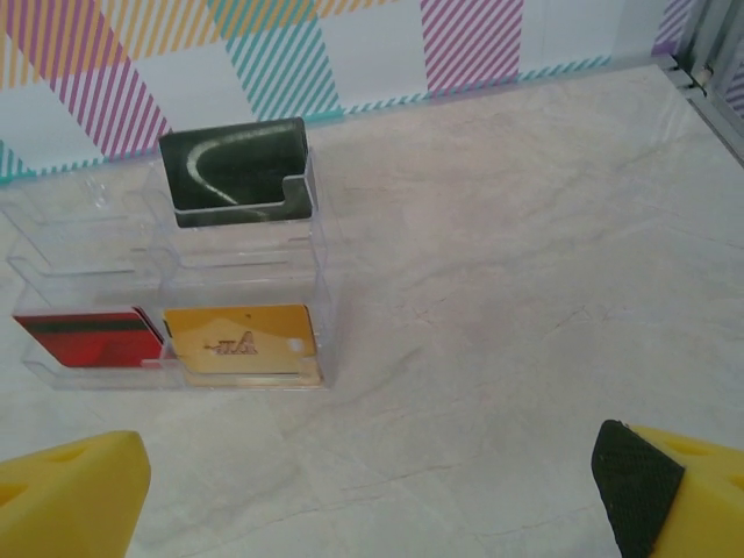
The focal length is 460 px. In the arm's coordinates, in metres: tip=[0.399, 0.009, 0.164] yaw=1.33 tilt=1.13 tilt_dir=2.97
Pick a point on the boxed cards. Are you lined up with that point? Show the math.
Boxed cards: at (242, 340)
Spot straight below the gripper: (427, 555)
Offset right in the picture ≈ -0.092 m
Offset up in the picture ≈ 0.104 m
Picture right, in the arm's axes = (cos(yaw), sin(yaw)) = (cos(1.33), sin(1.33)) = (0.238, 0.971)
Picture up, in the arm's axes = (-sin(yaw), cos(yaw)) = (-0.971, 0.238)
Move = offset right × picture right + offset up × picture up = -0.092 × (0.238, 0.971) + 0.104 × (-0.971, 0.238) = (-0.123, -0.065) m
New position = tip + move = (0.399, 0.009) + (-0.123, -0.065) = (0.276, -0.056) m
Distance to move = √((-0.123)² + (-0.065)²) = 0.139 m
Lined up (within 0.02 m)? 0.139 ≥ 0.02, so no
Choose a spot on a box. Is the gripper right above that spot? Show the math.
Box: at (174, 291)
Spot straight below the gripper: (427, 555)
Offset right in the picture ≈ -0.171 m
Offset up in the picture ≈ 0.174 m
Picture right, in the arm's axes = (cos(yaw), sin(yaw)) = (cos(1.33), sin(1.33)) = (0.238, 0.971)
Picture up, in the arm's axes = (-sin(yaw), cos(yaw)) = (-0.971, 0.238)
Move = offset right × picture right + offset up × picture up = -0.171 × (0.238, 0.971) + 0.174 × (-0.971, 0.238) = (-0.210, -0.125) m
New position = tip + move = (0.399, 0.009) + (-0.210, -0.125) = (0.189, -0.116) m
Distance to move = √((-0.210)² + (-0.125)²) = 0.244 m
Lined up (within 0.02 m)? 0.244 ≥ 0.02, so no
